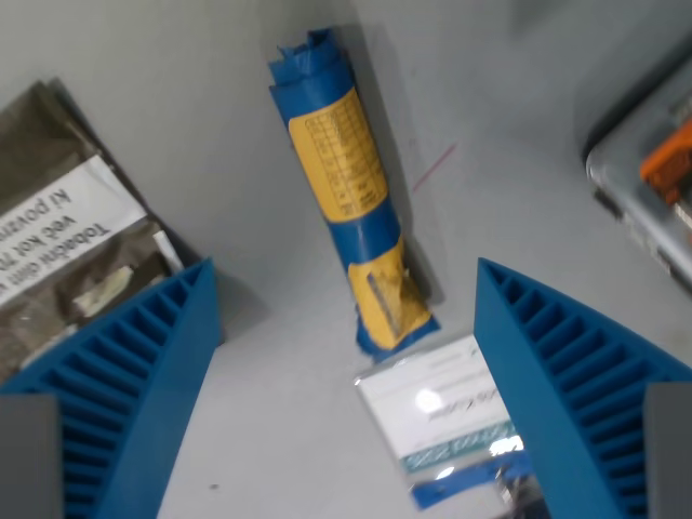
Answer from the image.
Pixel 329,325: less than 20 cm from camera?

no

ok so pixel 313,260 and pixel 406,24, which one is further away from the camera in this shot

pixel 313,260

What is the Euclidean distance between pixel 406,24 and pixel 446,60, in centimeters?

2.3 cm

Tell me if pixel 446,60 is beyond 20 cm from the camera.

yes

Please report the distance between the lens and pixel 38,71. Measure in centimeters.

29.1 cm

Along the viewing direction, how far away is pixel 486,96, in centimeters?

29.6 cm

